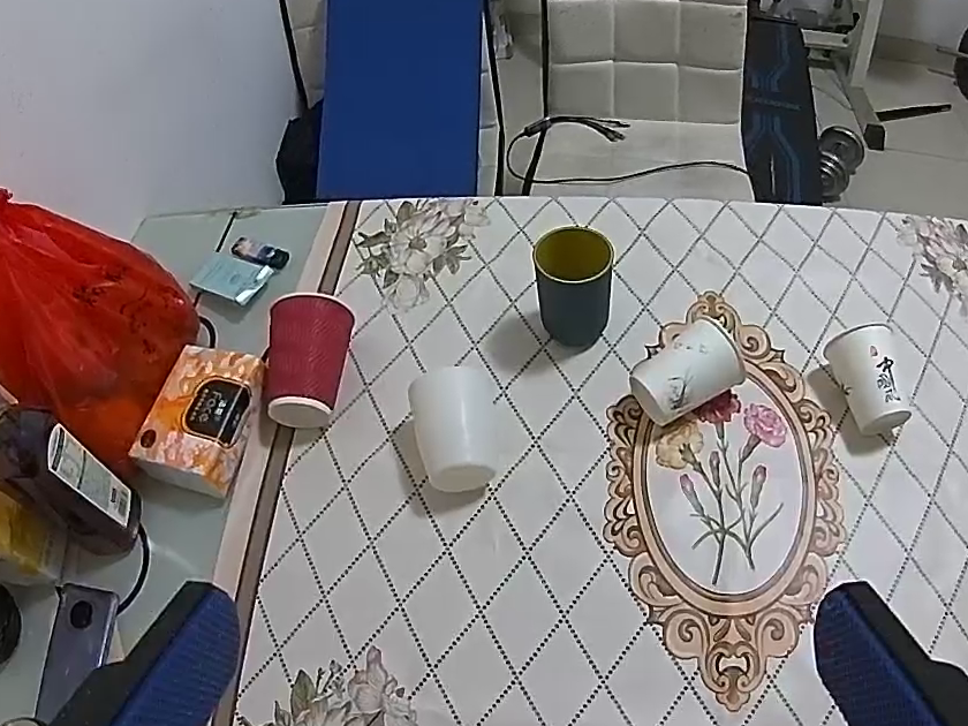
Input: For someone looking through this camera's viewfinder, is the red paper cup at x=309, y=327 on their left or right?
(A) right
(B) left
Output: (B) left
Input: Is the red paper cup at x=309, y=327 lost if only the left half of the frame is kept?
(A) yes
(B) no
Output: (B) no
